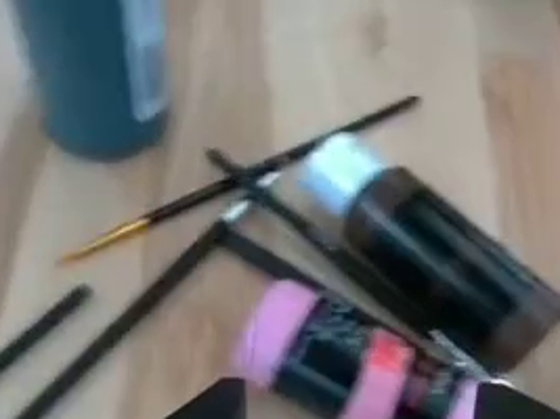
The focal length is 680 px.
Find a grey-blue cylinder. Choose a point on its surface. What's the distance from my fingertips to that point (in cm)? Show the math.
Where the fingertips would meet: pixel (363, 407), depth ≈ 10.9 cm
Grey-blue cylinder: pixel (80, 17), depth ≈ 20.3 cm
Forward = object depth − fingertip depth = 20.3 − 10.9 = 9.4 cm
Right of the fingertips ≈ -7.6 cm
Down from the fingertips ≈ -10.1 cm
Distance = √(forward² + right² + down²) = √(9.4² + (-7.6)² + (-10.1)²) = 15.8 cm
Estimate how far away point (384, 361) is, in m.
0.198
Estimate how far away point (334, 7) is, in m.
0.318
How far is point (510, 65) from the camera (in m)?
0.314
